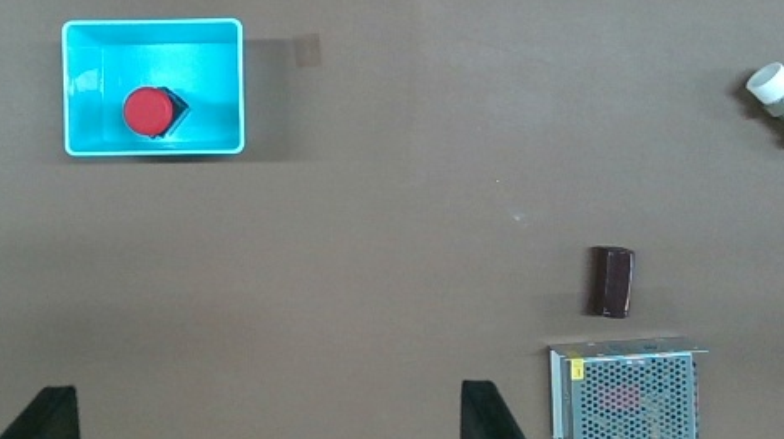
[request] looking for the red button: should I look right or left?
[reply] left
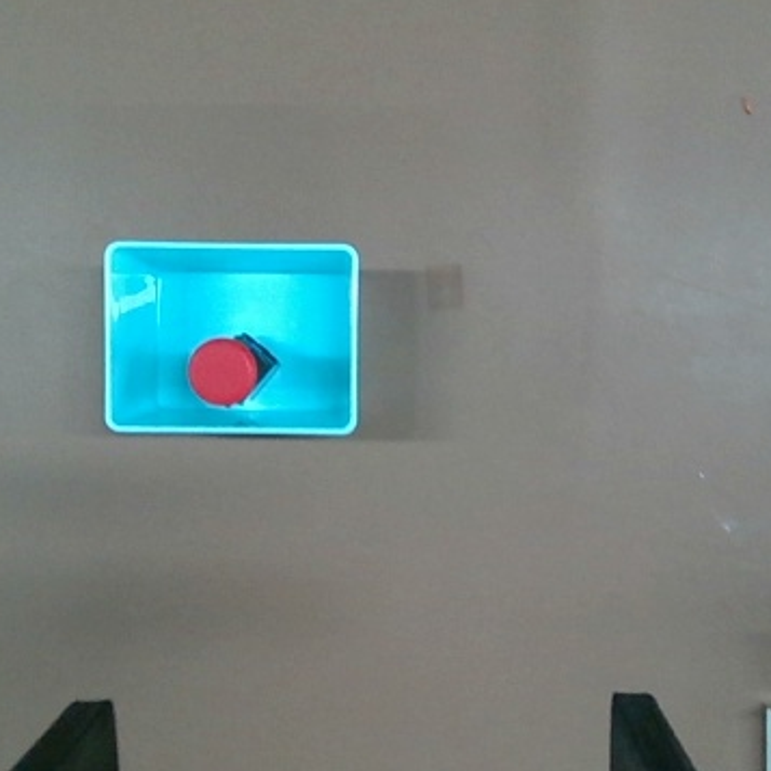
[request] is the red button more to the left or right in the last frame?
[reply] left
